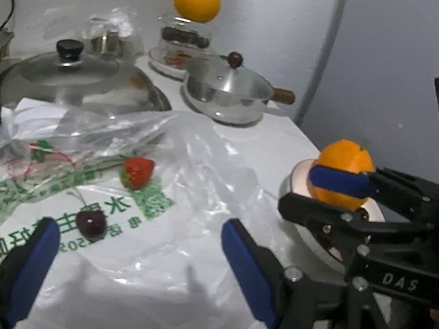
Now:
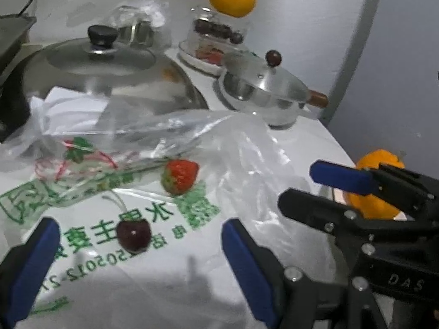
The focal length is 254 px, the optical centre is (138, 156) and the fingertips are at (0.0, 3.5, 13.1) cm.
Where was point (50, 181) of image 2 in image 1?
[20, 180]
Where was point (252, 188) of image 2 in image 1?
[204, 181]
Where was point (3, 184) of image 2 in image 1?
out of view
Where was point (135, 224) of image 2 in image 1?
[90, 213]
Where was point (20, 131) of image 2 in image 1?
out of view
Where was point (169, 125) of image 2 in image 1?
[119, 126]
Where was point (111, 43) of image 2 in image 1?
[77, 56]
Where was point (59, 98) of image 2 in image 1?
[25, 107]
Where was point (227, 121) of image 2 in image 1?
[174, 120]
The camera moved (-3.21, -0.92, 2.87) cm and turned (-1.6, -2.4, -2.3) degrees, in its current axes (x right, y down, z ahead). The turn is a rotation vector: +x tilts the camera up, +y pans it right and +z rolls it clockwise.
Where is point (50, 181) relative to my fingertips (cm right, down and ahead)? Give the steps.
In image 1: (20, 180)
Lens distortion: too large to triangulate
Depth ≈ 20.4 cm
Right of the camera ≈ -7.4 cm
Down from the camera ≈ 2.1 cm
From the fingertips = (right, down, depth) − fingertips = (-7.4, 2.1, 20.4) − (0.0, 3.5, 13.1) = (-7.4, -1.4, 7.3) cm
Between the fingers? no
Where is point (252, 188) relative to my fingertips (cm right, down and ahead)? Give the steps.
In image 1: (204, 181)
Lens distortion: too large to triangulate
Depth ≈ 21.4 cm
Right of the camera ≈ 10.4 cm
Down from the camera ≈ 2.9 cm
From the fingertips = (right, down, depth) − fingertips = (10.4, 2.9, 21.4) − (0.0, 3.5, 13.1) = (10.4, -0.6, 8.3) cm
Between the fingers? no
